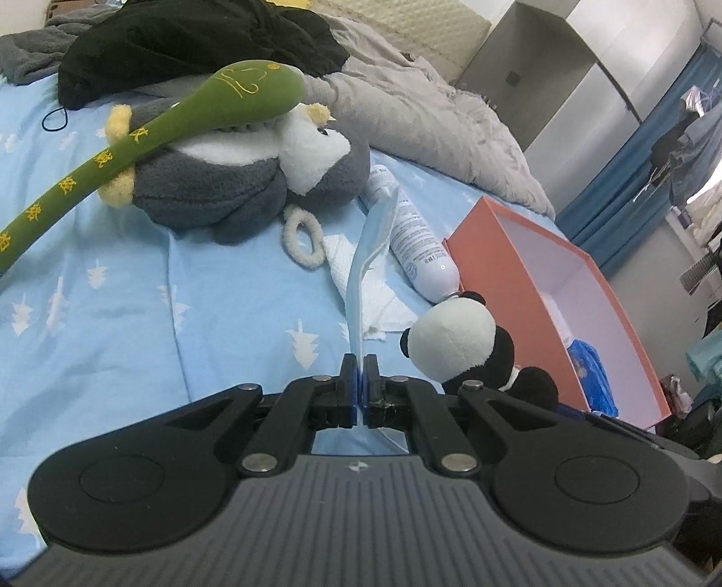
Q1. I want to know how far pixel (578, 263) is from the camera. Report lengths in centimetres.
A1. Approximately 53.7 centimetres

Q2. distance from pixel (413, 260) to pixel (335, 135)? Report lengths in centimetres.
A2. Approximately 17.5 centimetres

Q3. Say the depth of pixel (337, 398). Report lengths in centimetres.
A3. Approximately 10.0 centimetres

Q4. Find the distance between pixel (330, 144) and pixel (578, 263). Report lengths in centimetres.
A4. Approximately 49.3 centimetres

